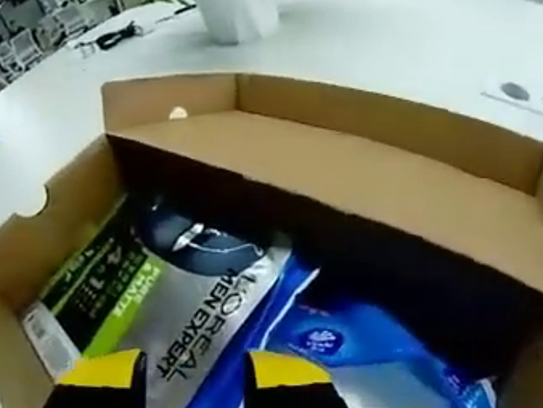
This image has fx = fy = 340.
Please give distance of pixel [182, 52] from pixel [336, 7]. In m, please. Answer in a sentence.
My estimate is 0.334 m.

Which has the larger depth value, pixel [4, 156] or pixel [272, 370]? Answer in a sentence.
Pixel [4, 156] is the more distant one.

Would you say pixel [182, 52] is behind pixel [219, 320], depth-wise, from the camera's view?
Yep.

Say the depth of pixel [386, 153]. In m, please. Tell me briefly.
About 0.236 m from the camera.

whether pixel [306, 325] is farther from the viewer than pixel [336, 7]
Nope.

